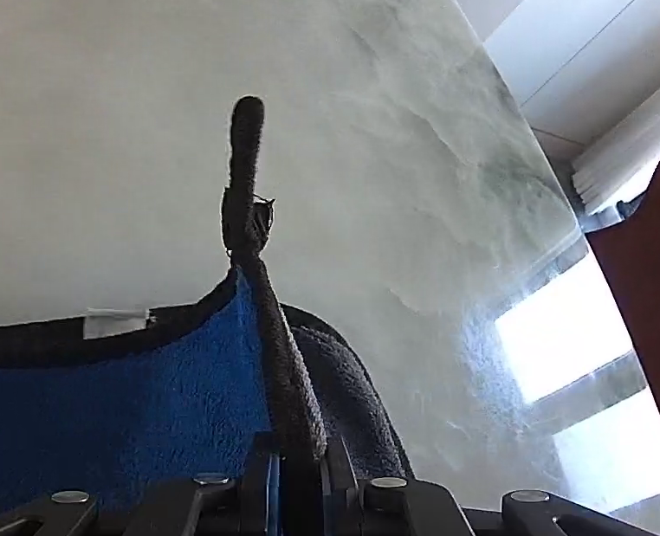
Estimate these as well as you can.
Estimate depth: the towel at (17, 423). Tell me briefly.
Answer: The camera is 0.157 meters from the towel at (17, 423).
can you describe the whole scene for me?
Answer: a blue cloth with dark edging lies on a pale, glossy tabletop with grey-green veining, and black gripper jaws at the bottom hold part of it. bright light reflects off the table on the right, where something dark red shows at the edge. past the table there's a pale floor and some white fabric that looks like a curtain.
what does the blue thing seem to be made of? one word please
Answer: fabric
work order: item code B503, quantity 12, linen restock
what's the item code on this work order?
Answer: the item code is B503.
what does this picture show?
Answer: a gripper is holding a blue and dark grey piece of fabric over a shiny, marbled surface.
